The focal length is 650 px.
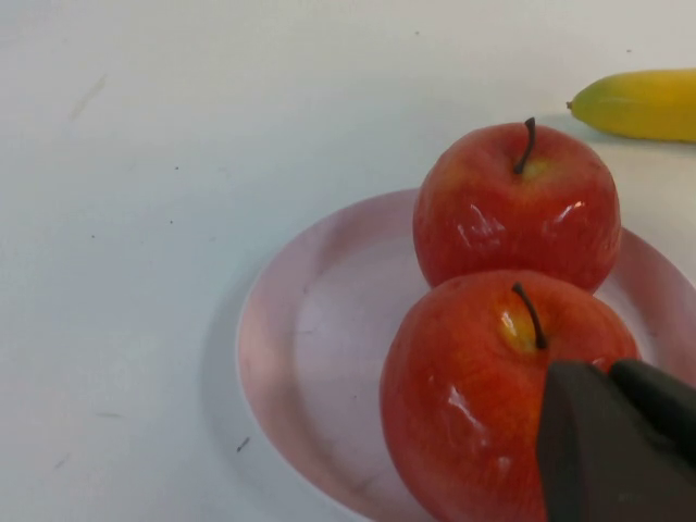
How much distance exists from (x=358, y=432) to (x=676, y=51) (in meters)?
0.37

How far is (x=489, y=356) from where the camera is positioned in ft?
0.58

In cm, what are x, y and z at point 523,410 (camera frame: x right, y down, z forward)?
(4.5, 3.6, 16.7)

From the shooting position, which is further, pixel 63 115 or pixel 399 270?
pixel 63 115

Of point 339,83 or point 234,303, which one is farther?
point 339,83

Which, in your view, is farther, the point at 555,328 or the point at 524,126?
the point at 524,126

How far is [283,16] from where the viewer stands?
1.801ft

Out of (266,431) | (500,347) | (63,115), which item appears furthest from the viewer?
(63,115)

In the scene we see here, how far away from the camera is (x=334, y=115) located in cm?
42.5

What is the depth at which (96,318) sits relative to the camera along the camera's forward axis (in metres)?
0.31

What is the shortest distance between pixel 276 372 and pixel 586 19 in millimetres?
394

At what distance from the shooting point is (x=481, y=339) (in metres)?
0.18

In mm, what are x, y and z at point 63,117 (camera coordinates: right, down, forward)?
(-190, -103, 448)

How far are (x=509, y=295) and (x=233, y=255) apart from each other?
0.570 feet

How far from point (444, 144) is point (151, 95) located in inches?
8.36

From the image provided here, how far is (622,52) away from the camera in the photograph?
459mm

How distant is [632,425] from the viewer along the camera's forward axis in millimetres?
85

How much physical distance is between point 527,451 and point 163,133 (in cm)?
33.5

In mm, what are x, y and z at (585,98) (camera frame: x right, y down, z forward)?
(137, -97, 376)

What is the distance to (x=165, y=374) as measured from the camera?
27.8 cm

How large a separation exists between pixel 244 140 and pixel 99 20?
0.25m

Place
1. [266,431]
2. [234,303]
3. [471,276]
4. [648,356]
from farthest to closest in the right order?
1. [234,303]
2. [648,356]
3. [266,431]
4. [471,276]

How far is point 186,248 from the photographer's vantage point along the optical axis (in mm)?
338
